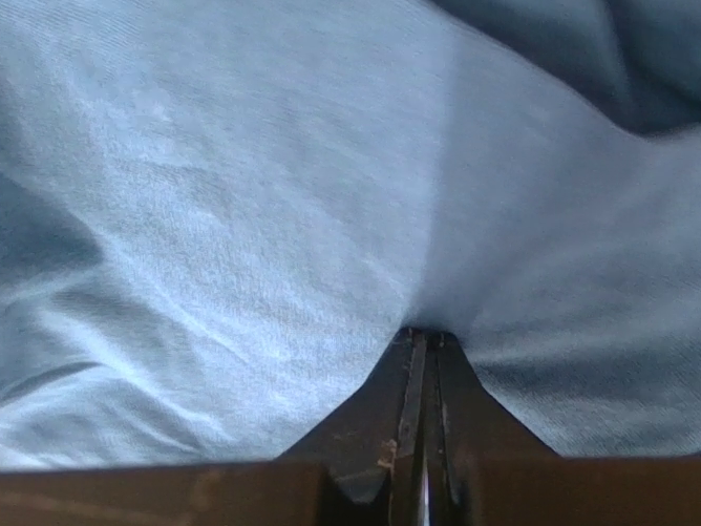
- What's the distance from my viewpoint to the spot at pixel column 73, row 230?
- 14.9 cm
- Depth estimate for the spot at pixel column 90, row 103, please.
- 12.6 cm
- What is the direct line distance between the spot at pixel column 73, row 230 and the spot at pixel column 307, row 7?
- 7.4 cm
- Is the spot at pixel column 152, row 361 or is the spot at pixel column 269, row 13 the farther one from the camera?
- the spot at pixel column 152, row 361
- From where this photo was taken, how far away is the spot at pixel column 529, row 43?
- 10.0 cm
- Guess how far the spot at pixel column 680, row 17 is from the lens.
- 9.3 cm
- What's the range from the camera to the spot at pixel column 307, row 7?
- 10.7 cm
- Q: distance between the spot at pixel column 90, row 103 and the spot at pixel column 680, row 17?
- 10.0 cm
